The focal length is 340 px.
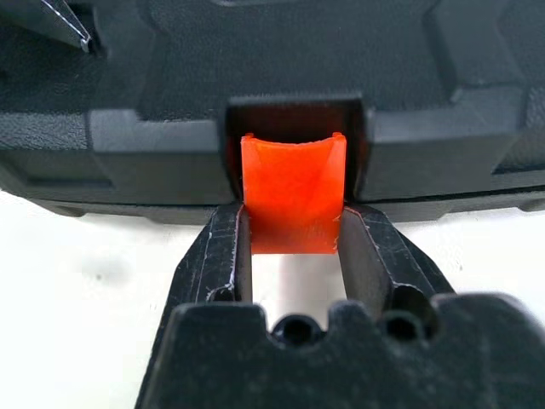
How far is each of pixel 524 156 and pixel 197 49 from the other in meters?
0.10

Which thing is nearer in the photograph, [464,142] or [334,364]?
[334,364]

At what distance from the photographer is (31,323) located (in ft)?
0.42

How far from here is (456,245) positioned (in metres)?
0.13

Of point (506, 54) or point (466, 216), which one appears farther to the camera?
point (466, 216)

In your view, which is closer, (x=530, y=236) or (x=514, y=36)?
(x=514, y=36)

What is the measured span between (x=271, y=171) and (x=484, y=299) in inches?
2.32

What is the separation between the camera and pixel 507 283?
0.407 ft

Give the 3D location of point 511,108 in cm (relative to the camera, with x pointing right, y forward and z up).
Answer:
(6.0, 8.1, 2.3)

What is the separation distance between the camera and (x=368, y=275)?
79 millimetres

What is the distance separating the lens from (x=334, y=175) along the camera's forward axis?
9.7 cm

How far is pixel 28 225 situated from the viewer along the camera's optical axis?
0.15 metres

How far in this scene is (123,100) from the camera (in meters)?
0.09

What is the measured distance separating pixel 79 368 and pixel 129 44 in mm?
112

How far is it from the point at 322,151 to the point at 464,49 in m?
0.04

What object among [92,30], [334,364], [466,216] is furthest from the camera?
[466,216]

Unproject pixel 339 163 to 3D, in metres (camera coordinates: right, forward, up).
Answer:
(0.020, 0.095, 0.011)

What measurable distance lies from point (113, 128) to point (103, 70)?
0.02 metres

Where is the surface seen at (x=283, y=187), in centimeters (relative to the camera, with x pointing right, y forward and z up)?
(0.4, 9.8, 0.5)

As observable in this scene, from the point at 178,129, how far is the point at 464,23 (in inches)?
3.27

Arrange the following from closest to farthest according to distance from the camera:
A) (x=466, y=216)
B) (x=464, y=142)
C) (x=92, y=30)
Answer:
1. (x=464, y=142)
2. (x=92, y=30)
3. (x=466, y=216)

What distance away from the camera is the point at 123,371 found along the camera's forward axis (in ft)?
0.39

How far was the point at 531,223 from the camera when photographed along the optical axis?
134 mm
